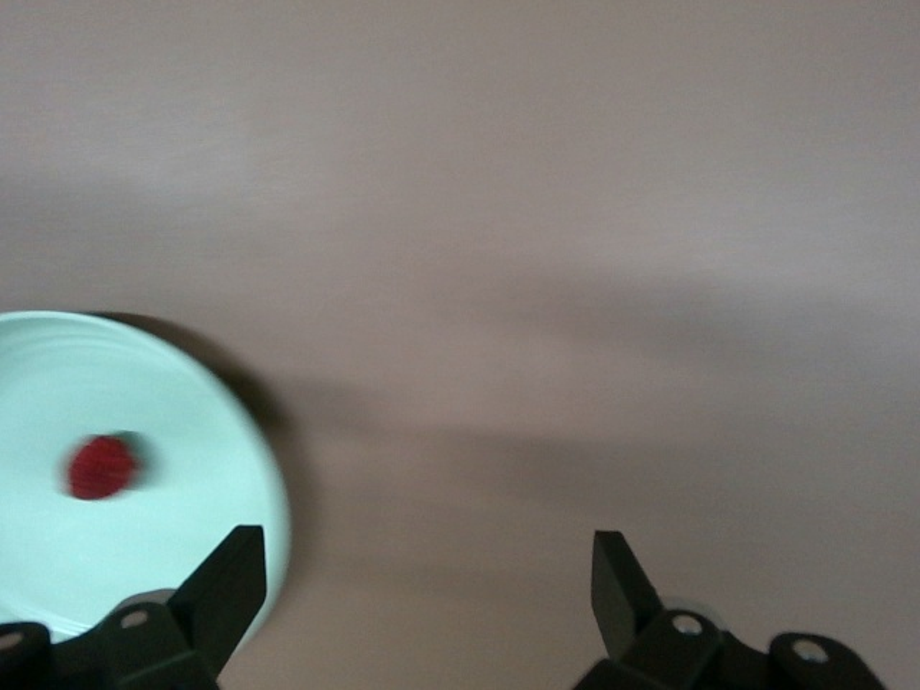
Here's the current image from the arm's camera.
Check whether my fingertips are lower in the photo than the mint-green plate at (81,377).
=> yes
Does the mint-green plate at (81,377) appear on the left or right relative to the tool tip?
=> left
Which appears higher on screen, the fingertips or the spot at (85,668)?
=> the fingertips
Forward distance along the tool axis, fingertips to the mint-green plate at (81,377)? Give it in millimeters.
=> roughly 104 millimeters
